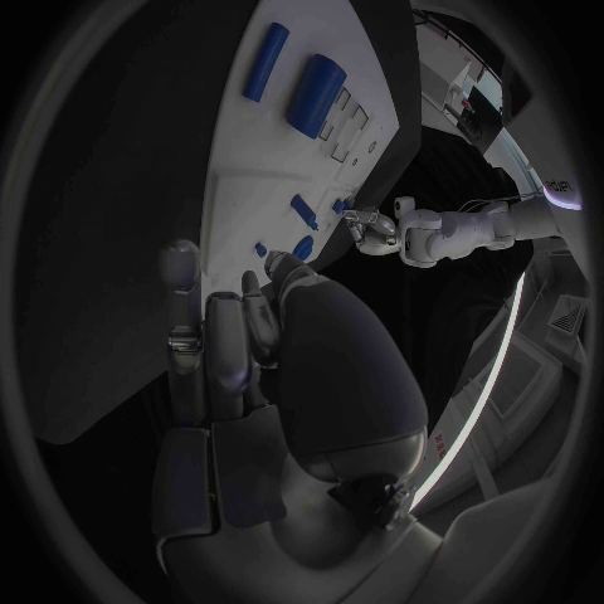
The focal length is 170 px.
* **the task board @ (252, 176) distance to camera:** 142 mm
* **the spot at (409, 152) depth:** 443 mm
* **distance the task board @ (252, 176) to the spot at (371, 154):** 276 mm
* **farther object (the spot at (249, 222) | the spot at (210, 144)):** The spot at (249, 222)
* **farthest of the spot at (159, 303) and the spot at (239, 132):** The spot at (159, 303)
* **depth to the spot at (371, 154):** 275 mm
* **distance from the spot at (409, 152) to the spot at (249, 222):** 642 mm
